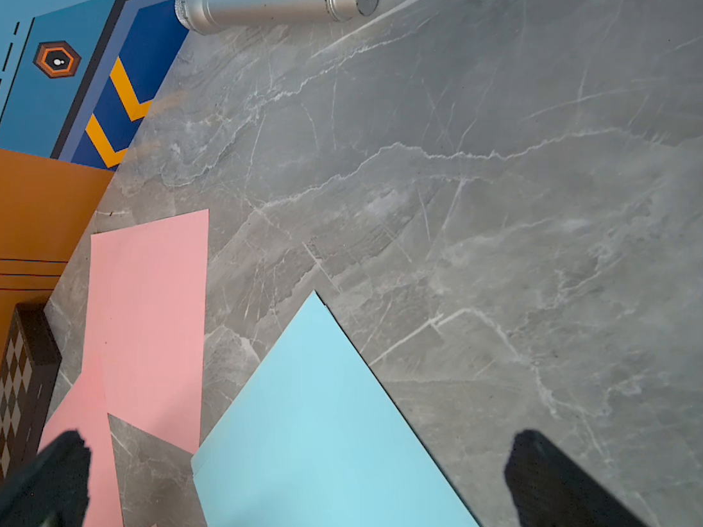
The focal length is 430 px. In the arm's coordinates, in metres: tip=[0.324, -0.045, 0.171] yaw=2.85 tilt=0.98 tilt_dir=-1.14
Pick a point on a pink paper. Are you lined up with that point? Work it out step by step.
Pink paper: at (147, 261)
Going straight down, the gripper lands at: (539, 376)
Offset right in the picture: about -0.411 m
Offset up in the picture: about 0.079 m
Picture right, in the arm's axes = (cos(yaw), sin(yaw)) = (cos(2.85), sin(2.85)) = (-0.958, 0.287)
Picture up, in the arm's axes = (-sin(yaw), cos(yaw)) = (-0.287, -0.958)
Move = offset right * picture right + offset up * picture up = -0.411 * (-0.958, 0.287) + 0.079 * (-0.287, -0.958) = (0.371, -0.194) m
New position = tip + move = (0.324, -0.045) + (0.371, -0.194) = (0.695, -0.239) m
Distance to move = sqrt(0.371^2 + (-0.194)^2) = 0.419 m
Lined up (within 0.02 m)? 0.419 >= 0.02, so no
